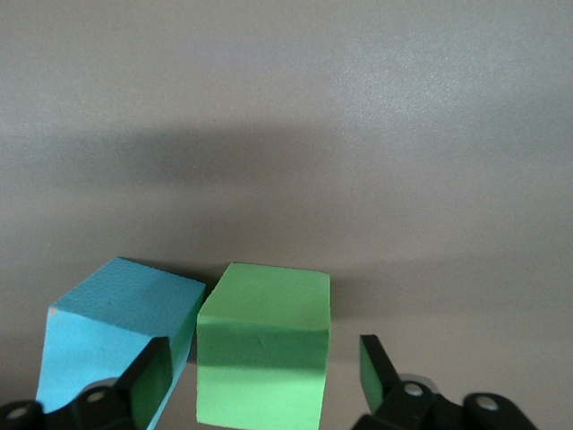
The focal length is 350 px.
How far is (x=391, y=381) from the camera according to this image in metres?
0.114

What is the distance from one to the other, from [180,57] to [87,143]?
0.072 meters

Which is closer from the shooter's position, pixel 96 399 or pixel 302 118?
pixel 96 399

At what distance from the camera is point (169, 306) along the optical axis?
182 millimetres

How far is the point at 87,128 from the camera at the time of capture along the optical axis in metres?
0.190

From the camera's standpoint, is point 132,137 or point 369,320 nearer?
point 132,137

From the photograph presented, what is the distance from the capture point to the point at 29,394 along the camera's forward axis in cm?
24.3

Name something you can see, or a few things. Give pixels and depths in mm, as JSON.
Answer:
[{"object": "green block", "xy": [261, 354], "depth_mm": 152}]

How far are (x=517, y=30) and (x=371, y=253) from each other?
133mm

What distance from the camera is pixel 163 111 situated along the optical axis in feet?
0.609

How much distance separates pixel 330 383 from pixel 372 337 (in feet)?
0.336

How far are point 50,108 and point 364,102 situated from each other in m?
0.170

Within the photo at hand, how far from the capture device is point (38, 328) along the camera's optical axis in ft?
0.746

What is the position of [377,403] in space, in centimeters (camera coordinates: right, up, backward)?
(3.0, -6.4, -11.8)

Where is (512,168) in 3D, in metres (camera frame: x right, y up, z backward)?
(0.120, 0.025, -0.184)

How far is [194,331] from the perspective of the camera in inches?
8.40

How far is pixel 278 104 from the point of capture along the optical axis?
18.2 centimetres

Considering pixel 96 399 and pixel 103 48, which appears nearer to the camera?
pixel 96 399
